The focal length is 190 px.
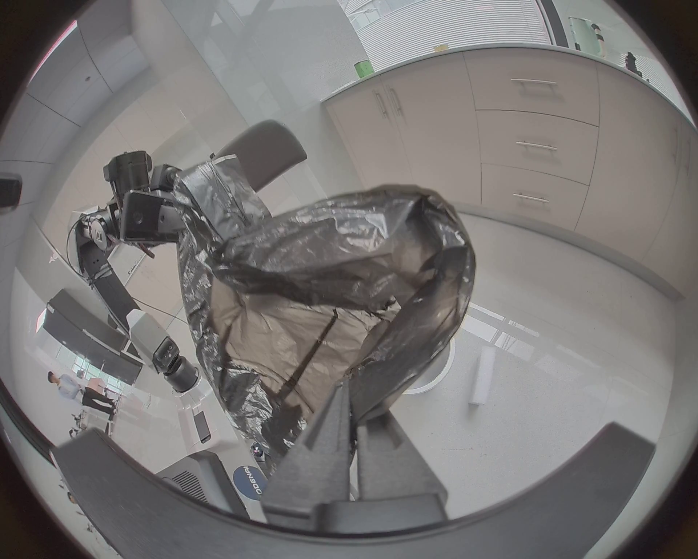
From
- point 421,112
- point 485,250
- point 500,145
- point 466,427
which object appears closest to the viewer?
point 466,427

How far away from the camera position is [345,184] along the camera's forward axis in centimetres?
116.7

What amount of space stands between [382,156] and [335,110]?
392 millimetres

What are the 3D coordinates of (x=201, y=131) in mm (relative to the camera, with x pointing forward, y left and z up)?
(578, 683, 684)

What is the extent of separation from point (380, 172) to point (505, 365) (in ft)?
3.79

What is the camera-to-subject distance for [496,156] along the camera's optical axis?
0.54 m

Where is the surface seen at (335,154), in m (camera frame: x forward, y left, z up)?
(1.032, 0.086, 0.777)

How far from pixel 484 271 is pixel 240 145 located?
3.428 ft

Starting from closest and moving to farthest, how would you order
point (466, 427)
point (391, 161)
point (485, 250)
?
point (466, 427), point (485, 250), point (391, 161)

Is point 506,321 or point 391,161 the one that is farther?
point 391,161

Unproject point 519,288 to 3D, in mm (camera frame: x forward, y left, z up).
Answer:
(582, -672, -31)

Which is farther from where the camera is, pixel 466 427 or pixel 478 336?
pixel 478 336

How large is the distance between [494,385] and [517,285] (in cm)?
40.1

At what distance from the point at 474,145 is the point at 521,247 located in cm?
49.6

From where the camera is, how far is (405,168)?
0.91m

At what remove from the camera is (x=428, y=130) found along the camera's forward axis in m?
0.65

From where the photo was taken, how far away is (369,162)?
3.414ft

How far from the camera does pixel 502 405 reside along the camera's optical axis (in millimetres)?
405

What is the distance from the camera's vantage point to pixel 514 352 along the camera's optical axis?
47.7 centimetres

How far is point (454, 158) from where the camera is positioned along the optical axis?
678mm

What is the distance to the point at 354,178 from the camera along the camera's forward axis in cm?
119.1

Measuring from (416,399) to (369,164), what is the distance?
123.1 cm

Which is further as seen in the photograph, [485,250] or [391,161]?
[391,161]
